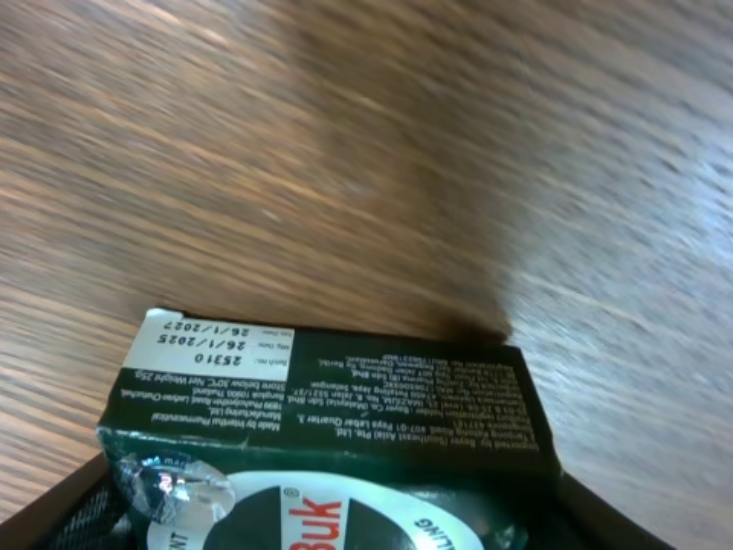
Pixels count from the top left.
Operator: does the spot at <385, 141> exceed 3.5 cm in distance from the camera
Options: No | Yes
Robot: Yes
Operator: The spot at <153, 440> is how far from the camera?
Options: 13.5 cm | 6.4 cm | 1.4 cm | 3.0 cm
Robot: 6.4 cm
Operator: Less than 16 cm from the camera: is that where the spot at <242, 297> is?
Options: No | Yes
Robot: Yes
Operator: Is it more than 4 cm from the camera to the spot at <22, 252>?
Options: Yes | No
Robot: Yes
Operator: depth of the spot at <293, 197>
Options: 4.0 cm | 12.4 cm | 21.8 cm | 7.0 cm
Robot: 7.0 cm
